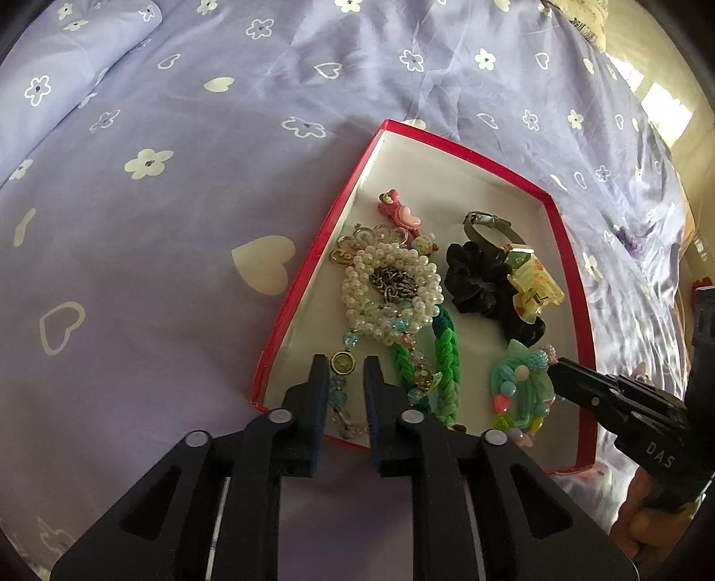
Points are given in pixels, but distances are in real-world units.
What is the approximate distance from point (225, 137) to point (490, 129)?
345mm

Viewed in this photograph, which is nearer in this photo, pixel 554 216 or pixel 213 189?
pixel 213 189

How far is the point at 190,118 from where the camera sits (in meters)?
0.198

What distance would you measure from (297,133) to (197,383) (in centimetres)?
21.4

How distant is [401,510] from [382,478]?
19 millimetres

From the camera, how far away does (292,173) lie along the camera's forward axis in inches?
7.54

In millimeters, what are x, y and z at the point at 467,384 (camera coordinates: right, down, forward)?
(71, 52, 142)

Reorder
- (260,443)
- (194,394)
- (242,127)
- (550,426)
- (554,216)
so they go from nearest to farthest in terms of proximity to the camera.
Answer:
(260,443)
(194,394)
(550,426)
(242,127)
(554,216)

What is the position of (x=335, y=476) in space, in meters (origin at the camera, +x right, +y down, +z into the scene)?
(-0.004, 0.081, 0.103)

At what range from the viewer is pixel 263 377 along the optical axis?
10.5cm

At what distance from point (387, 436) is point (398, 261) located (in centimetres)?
10.6

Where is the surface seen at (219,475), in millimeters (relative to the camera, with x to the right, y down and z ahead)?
(-36, 52, 60)

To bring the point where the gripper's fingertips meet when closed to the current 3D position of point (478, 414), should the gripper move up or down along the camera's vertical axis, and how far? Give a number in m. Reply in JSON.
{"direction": "down", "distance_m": 0.033}

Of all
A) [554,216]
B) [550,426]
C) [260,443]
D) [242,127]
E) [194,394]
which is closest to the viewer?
[260,443]

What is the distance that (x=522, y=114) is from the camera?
0.338m

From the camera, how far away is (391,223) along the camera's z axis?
195mm

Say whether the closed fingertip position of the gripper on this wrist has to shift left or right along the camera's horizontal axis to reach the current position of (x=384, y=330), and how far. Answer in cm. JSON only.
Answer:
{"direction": "right", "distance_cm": 2.1}

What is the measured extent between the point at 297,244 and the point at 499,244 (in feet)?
0.565

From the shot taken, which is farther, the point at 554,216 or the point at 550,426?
the point at 554,216

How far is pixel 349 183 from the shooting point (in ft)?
0.577

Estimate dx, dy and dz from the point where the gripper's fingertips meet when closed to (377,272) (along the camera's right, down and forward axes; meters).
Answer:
(0.019, -0.047, 0.027)

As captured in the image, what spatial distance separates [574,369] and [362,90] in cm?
36.3

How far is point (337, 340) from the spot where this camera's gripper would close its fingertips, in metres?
0.016

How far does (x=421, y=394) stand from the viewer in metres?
0.124

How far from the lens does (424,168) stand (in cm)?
24.6

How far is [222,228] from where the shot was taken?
0.510ft
